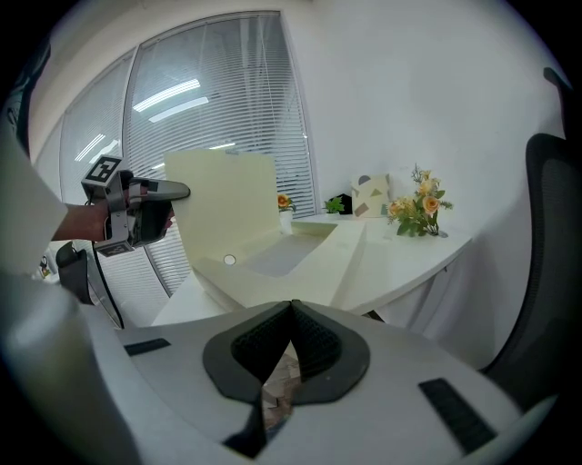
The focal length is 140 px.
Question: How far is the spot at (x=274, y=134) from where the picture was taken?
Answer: Around 64.5 cm

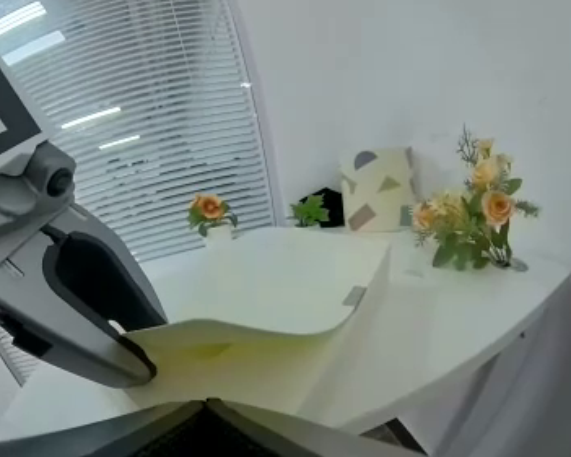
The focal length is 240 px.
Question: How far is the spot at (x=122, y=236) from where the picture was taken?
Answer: Around 60.7 cm

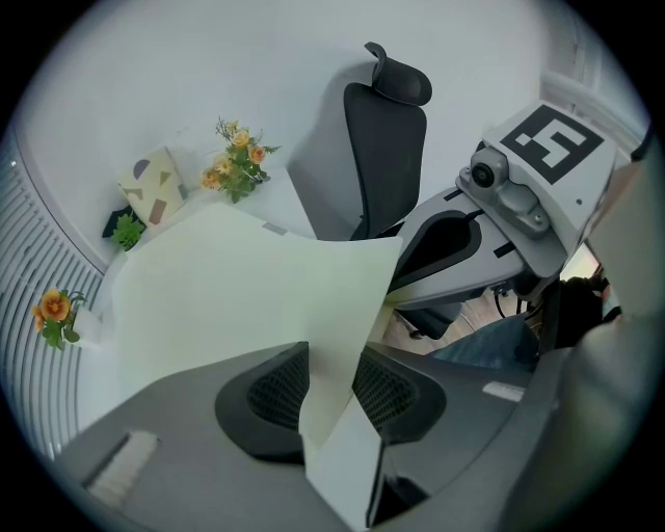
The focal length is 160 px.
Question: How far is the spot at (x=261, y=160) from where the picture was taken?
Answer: Around 30.2 cm

